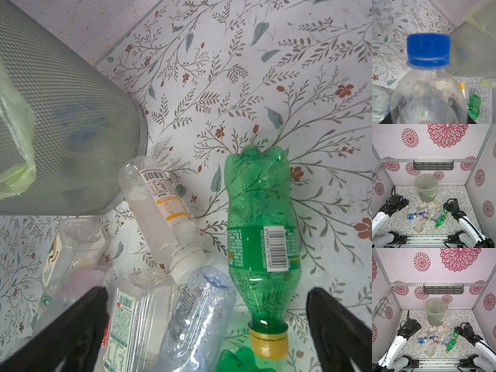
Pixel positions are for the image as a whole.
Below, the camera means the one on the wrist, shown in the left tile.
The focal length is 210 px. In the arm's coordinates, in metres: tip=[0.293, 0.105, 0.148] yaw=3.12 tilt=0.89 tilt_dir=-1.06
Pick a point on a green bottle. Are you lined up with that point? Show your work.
Green bottle: pixel (262, 232)
Spot straight below the gripper: (259, 276)
Offset right in the image: about 0.005 m
Offset up in the image: about 0.030 m
Image right, in the arm's axes = (cos(yaw), sin(yaw)) = (cos(3.12), sin(3.12)) = (-1.000, 0.022)
Image up, in the arm's axes = (-sin(yaw), cos(yaw)) = (-0.022, -1.000)
Move = offset right * image right + offset up * image up = 0.005 * (-1.000, 0.022) + 0.030 * (-0.022, -1.000) = (-0.006, -0.030) m
Goal = tip + move = (0.293, 0.105) + (-0.006, -0.030) = (0.287, 0.075) m
Distance to move = sqrt((-0.006)^2 + (-0.030)^2) = 0.031 m
Lined up (within 0.02 m)? 0.031 >= 0.02, so no
